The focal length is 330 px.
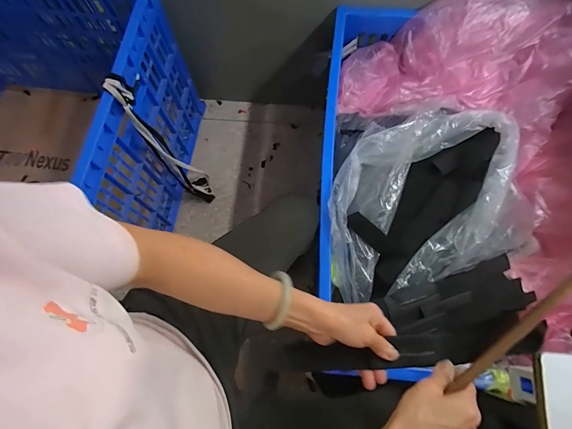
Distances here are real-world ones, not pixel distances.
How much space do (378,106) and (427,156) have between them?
23.5 centimetres

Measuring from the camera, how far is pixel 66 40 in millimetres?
1047

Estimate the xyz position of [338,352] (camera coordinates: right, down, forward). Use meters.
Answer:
(0.069, 0.182, 0.436)

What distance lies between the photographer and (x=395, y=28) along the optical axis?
2.773ft

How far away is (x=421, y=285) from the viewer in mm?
649

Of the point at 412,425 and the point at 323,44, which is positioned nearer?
the point at 412,425

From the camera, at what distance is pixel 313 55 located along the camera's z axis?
3.085ft

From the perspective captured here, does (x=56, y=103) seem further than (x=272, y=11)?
Yes

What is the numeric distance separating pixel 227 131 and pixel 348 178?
2.203 feet

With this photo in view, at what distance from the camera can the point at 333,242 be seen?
0.644 metres

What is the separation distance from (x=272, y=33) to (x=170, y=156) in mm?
523

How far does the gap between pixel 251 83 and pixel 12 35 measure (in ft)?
2.433

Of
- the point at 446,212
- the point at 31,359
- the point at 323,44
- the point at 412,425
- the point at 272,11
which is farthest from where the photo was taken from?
the point at 272,11

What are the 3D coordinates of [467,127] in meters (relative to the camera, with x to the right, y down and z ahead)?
(0.331, -0.159, 0.606)

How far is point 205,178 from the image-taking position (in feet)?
3.560

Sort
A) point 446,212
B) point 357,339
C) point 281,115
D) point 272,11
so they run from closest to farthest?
point 357,339 → point 446,212 → point 272,11 → point 281,115

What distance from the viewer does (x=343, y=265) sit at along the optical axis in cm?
66.7

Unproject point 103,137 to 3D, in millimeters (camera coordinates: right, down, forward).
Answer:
(-376, -158, 683)

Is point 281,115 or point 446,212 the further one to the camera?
point 281,115

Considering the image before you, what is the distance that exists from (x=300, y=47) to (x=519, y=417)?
0.943 metres

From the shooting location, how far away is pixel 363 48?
0.870m

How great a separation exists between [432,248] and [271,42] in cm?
83.4

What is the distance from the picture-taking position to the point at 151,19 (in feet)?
2.621
